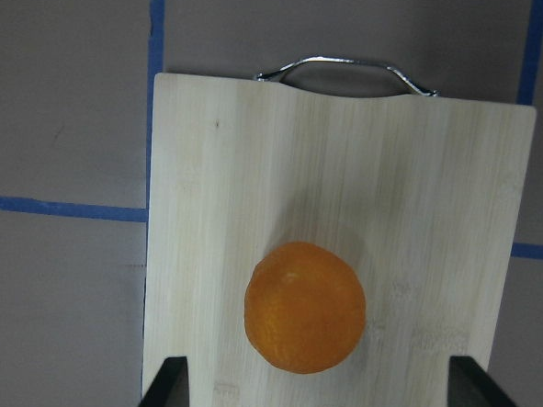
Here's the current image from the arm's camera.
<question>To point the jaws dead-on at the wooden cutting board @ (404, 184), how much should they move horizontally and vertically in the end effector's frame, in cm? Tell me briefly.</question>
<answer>Move 6.6 centimeters right and 6.4 centimeters up.</answer>
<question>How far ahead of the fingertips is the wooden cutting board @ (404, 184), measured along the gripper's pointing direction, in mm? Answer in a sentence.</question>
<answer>The wooden cutting board @ (404, 184) lies ahead of the gripper tips, along the gripper axis, by 124 millimeters.</answer>
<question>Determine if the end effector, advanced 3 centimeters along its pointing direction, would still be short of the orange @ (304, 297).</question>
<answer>yes</answer>
